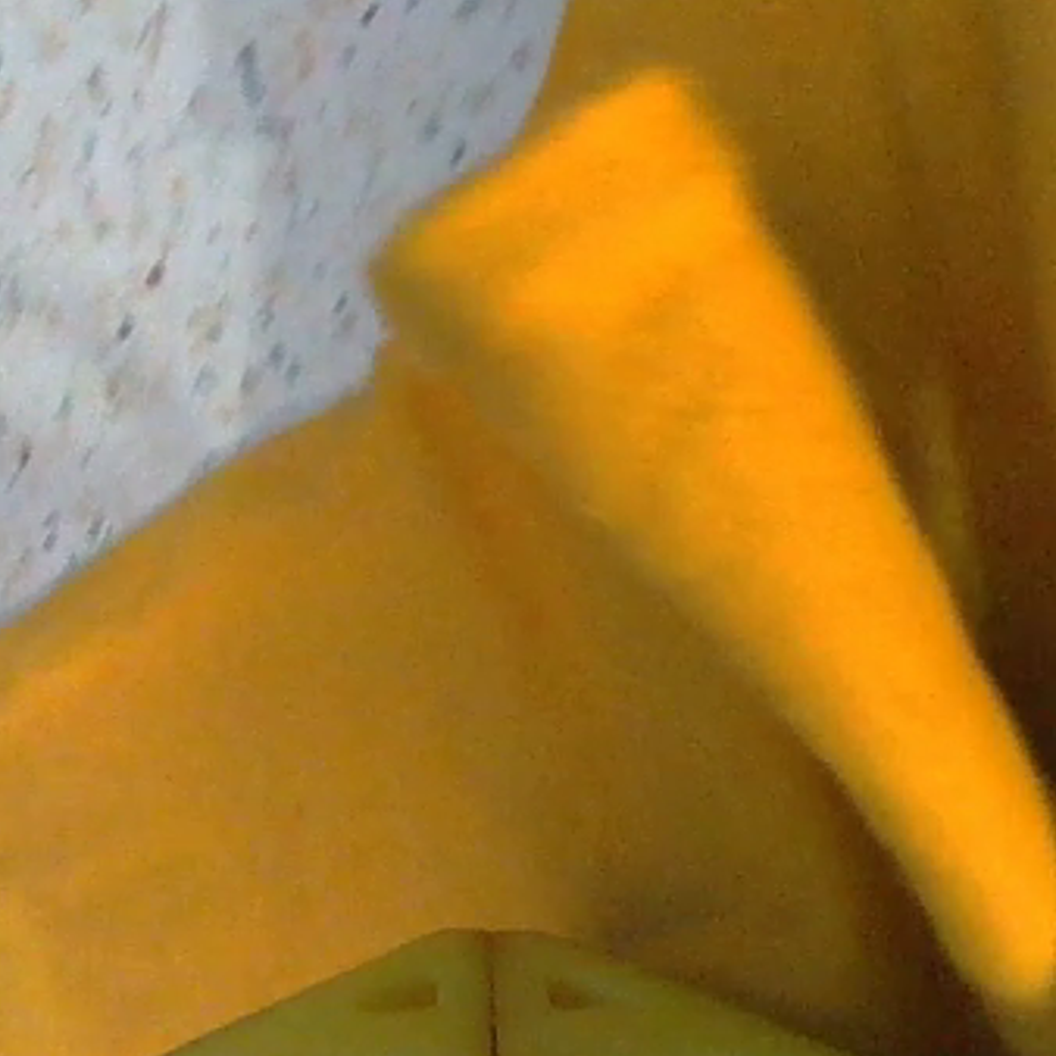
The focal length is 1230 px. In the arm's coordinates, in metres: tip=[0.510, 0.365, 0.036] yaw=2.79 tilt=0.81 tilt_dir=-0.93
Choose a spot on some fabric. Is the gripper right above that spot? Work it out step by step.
Fabric: at (860, 579)
Going straight down, the gripper lands at: (572, 965)
Error right in the image: about 0.026 m
Error up in the image: about 0.033 m
Image right, in the arm's axes = (cos(yaw), sin(yaw)) = (cos(2.79), sin(2.79)) = (-0.939, 0.344)
Image up, in the arm's axes = (-sin(yaw), cos(yaw)) = (-0.344, -0.939)
Move = error right * image right + error up * image up = 0.026 * (-0.939, 0.344) + 0.033 * (-0.344, -0.939) = (-0.036, -0.022) m
Goal = tip + move = (0.510, 0.365) + (-0.036, -0.022) = (0.474, 0.343) m
Length of the move = sqrt((-0.036)^2 + (-0.022)^2) = 0.042 m
Lined up (within 0.02 m)? 0.042 >= 0.02, so no
